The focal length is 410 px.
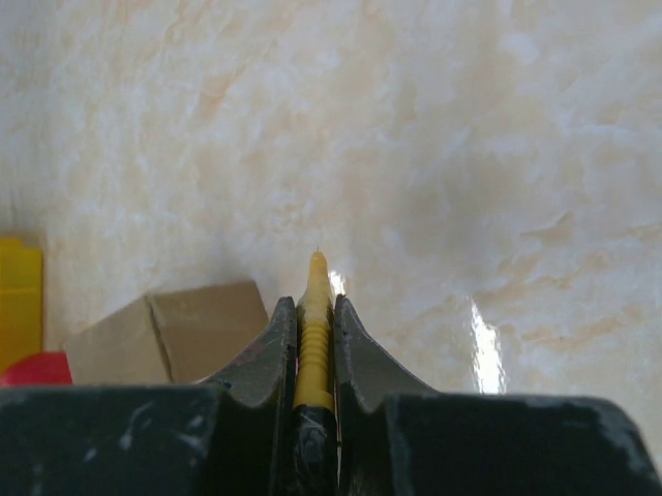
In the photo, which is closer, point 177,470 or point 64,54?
point 177,470

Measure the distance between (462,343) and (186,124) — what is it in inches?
12.00

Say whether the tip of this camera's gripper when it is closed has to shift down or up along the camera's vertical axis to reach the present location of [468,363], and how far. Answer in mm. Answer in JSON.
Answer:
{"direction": "down", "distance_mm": 49}

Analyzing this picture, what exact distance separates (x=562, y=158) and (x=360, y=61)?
0.486 feet

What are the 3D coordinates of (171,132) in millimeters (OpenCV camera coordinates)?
(-153, -114, 387)

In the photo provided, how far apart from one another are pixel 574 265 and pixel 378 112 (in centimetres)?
15.5

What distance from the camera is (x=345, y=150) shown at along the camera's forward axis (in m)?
0.290

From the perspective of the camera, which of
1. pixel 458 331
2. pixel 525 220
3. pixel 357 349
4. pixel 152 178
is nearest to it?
pixel 357 349

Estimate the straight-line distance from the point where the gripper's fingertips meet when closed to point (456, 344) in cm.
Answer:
13.8

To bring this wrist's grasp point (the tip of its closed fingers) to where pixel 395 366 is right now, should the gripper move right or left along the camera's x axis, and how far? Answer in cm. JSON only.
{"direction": "right", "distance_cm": 1.8}

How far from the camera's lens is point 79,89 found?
469mm

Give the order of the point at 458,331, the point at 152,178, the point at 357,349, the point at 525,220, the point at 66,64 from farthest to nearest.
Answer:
the point at 66,64 → the point at 152,178 → the point at 458,331 → the point at 525,220 → the point at 357,349

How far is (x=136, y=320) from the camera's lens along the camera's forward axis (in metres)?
0.252

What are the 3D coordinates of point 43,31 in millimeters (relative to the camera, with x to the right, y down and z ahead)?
(-362, -278, 507)

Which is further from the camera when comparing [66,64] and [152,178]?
[66,64]

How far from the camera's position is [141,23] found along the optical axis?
1.335 feet

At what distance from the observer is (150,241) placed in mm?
406

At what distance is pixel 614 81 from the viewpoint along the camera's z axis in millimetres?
208

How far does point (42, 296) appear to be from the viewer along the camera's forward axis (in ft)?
1.713

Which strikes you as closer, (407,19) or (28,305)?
(407,19)

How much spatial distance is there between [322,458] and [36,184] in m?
0.600

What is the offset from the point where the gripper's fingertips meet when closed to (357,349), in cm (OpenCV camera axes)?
(1.0, 0.3, -5.3)

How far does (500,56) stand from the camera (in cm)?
23.6

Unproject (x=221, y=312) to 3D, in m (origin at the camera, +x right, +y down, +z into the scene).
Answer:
(-0.079, 0.044, 0.293)

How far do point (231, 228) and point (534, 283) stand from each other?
237 mm

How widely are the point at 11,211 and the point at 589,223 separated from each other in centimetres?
68.5

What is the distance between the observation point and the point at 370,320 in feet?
0.927
